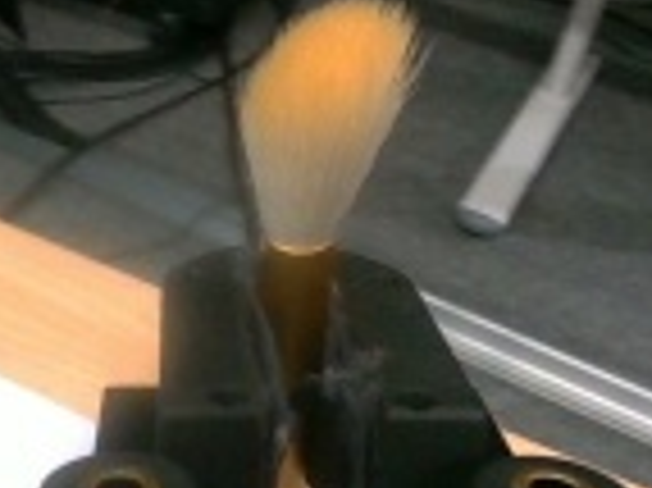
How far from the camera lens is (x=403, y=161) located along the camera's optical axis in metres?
1.57

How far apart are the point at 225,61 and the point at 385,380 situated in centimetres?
165.5

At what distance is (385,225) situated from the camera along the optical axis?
146.6 cm

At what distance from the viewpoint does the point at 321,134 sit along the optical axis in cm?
8.8

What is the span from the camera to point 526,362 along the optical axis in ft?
4.32

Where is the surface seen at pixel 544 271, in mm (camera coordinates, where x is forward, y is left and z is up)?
(1439, -298, -40)

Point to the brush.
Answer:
(321, 116)

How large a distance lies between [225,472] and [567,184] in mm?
1547

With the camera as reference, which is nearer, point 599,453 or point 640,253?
point 599,453

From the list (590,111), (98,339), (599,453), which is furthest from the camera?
(590,111)

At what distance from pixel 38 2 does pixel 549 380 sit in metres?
1.08

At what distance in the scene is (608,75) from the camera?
1800 mm

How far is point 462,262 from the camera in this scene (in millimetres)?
1434

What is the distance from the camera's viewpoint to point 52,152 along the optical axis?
4.869 ft

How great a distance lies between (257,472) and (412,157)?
1.52 m

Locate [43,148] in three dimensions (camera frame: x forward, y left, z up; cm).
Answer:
(149.2, 43.6, 14.8)

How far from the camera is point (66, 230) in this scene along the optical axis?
1375mm
